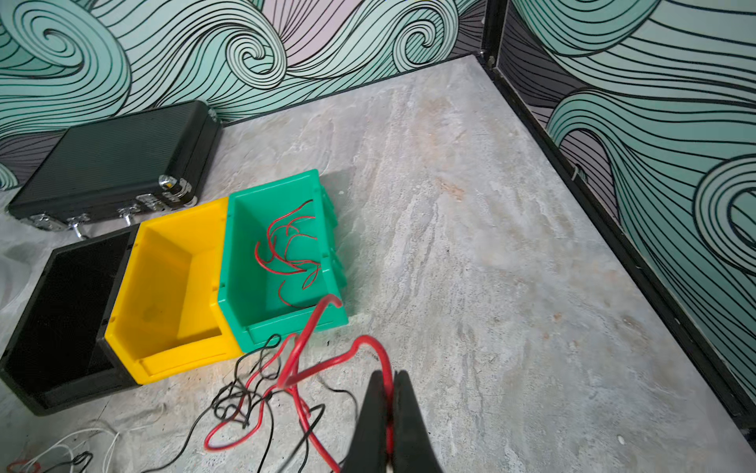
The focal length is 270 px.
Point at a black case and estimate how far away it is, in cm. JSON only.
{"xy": [127, 164], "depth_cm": 43.6}
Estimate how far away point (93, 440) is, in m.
0.301
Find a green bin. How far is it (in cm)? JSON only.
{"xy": [258, 316], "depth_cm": 31.7}
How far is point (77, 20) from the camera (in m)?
0.430
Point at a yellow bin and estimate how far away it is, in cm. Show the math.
Position in the image: (169, 334)
Opposite edges: (161, 216), (175, 373)
Span in the image = √((175 − 161)² + (373 − 216)²) = 158 px
Physical span ≈ 18.2 cm
Depth = focal length × physical span ÷ span in the image = 270 × 18.2 ÷ 158 = 31.1 cm
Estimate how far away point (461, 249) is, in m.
0.347
